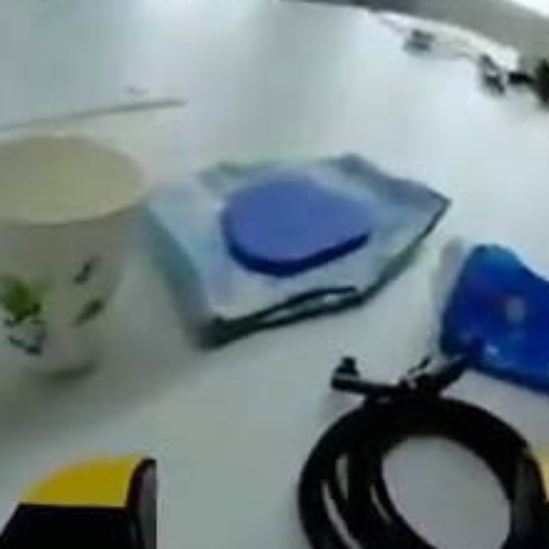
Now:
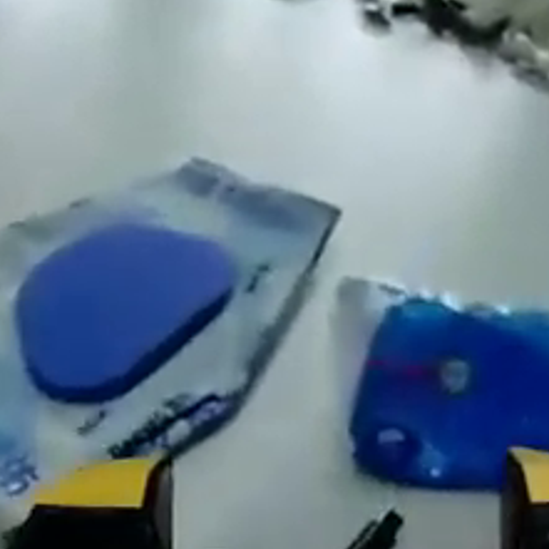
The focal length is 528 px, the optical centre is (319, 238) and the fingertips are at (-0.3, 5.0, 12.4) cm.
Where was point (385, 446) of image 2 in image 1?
[460, 339]
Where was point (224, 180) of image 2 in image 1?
[371, 169]
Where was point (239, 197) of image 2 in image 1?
[381, 181]
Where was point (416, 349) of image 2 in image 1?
[491, 282]
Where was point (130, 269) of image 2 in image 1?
[305, 205]
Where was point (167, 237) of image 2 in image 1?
[332, 193]
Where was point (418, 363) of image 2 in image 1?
[491, 294]
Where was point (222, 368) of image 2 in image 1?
[359, 274]
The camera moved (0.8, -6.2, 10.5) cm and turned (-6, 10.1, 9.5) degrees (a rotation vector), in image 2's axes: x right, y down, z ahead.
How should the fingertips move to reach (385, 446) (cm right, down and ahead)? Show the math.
Same point in image 1: (460, 339)
Lens distortion: significant, but it mostly cancels in the depth
Without the rotation = (460, 339) rotated by (6, -10.1, -9.5) degrees = (373, 264)
Parallax in y = 264 − 446 = -182 px
Pixels from centre = 264 − 238 = 26 px
Depth = (focal length × move down − pixels from centre × move ahead) / parallax = (528 × (-6.2) − 26 × 10.5) / (-182) = (-3273.6 − 273) / (-182) = -3546.6 / (-182) = 19.5 cm
Right of the camera ≈ 2.6 cm
Down from the camera ≈ 8.2 cm
From the fingertips = (right, down, depth) − fingertips = (2.6, 8.2, 19.5) − (-0.3, 5.0, 12.4) = (2.9, 3.2, 7.1) cm
Would the fingertips close on that exact spot? no
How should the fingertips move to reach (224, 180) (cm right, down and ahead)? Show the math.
Same point in image 1: (371, 169)
Lens distortion: small
Without the rotation = (371, 169) rotated by (6, -10.1, -9.5) degrees = (261, 112)
Parallax in y = 112 − 180 = -68 px
Pixels from centre = 112 − 238 = -126 px
Depth = (focal length × move down − pixels from centre × move ahead) / parallax = (528 × (-6.2) − (-126) × 10.5) / (-68) = (-3273.6 − (-1323)) / (-68) = -1950.6 / (-68) = 28.7 cm
Right of the camera = (x − centre x) × depth / focal length = (224 − 319) × 28.7 / 528 = -5.2 cm
Down from the camera = (y − centre y) × depth / focal length = (180 − 238) × 28.7 / 528 = -3.2 cm
From the fingertips = (right, down, depth) − fingertips = (-5.2, -3.2, 28.7) − (-0.3, 5.0, 12.4) = (-4.9, -8.2, 16.3) cm
Would the fingertips close on that exact spot? no
